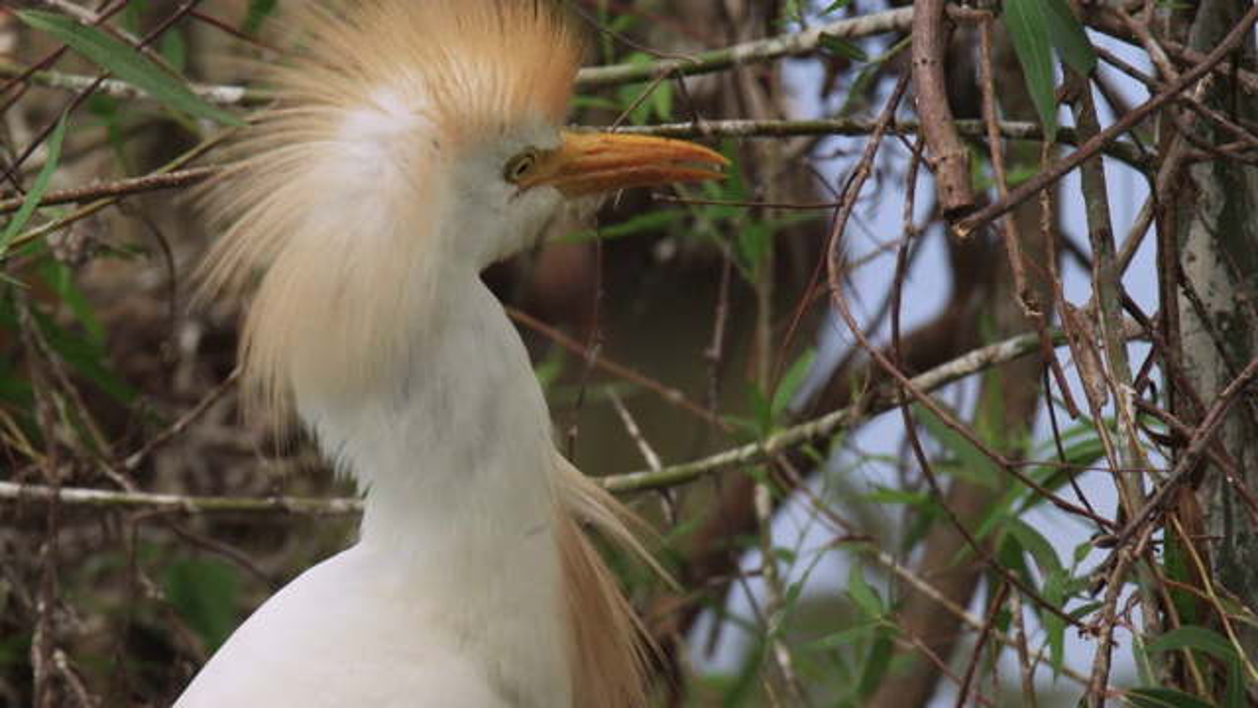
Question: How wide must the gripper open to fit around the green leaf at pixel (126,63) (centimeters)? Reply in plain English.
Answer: The width across the green leaf at pixel (126,63) works out to 1 cm.

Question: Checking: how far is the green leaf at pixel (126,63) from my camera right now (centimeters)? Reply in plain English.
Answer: The distance between the lens and the green leaf at pixel (126,63) is 78 cm.

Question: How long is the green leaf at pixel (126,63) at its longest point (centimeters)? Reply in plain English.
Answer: In the real world, the longest dimension of the green leaf at pixel (126,63) is about 8 cm.

